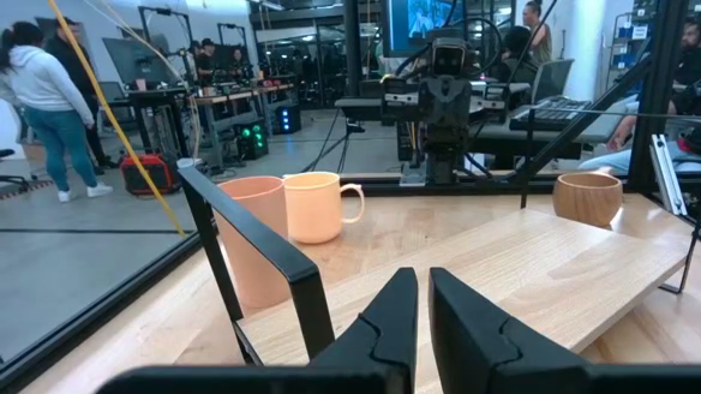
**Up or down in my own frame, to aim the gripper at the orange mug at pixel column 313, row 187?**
down

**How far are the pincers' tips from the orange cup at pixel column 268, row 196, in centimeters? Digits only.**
30.8

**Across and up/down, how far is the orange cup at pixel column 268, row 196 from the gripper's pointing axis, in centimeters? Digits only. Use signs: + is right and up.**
-13.0, -5.5

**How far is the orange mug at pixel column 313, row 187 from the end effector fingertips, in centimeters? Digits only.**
44.6

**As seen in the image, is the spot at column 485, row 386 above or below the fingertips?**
below

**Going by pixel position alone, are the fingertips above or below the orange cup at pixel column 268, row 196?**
below

